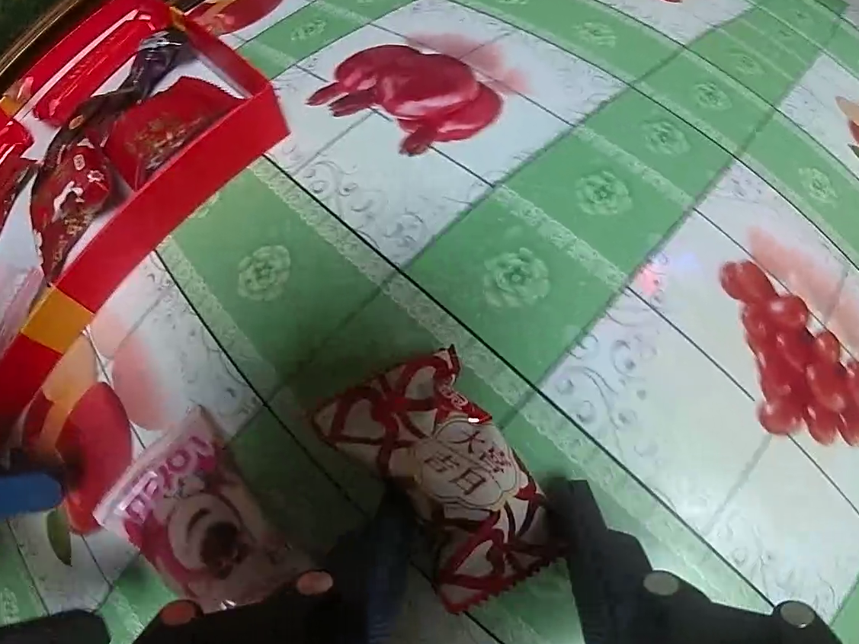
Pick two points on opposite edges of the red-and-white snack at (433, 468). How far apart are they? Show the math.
Actual size: about 6.3 cm
Endpoints: (376, 375), (507, 589)
Size in the image = sqrt((507 - 376)^2 + (589 - 375)^2) = 251 px
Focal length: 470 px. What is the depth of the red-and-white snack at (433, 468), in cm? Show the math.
Distance = focal length * actual size / size in the image = 470 * 6.3 / 251 = 11.8 cm
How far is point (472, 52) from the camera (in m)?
0.182
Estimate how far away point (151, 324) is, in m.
0.141
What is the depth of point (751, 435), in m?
0.130
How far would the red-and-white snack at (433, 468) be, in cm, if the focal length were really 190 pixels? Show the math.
Distance = focal length * actual size / size in the image = 190 * 6.3 / 251 = 4.8 cm
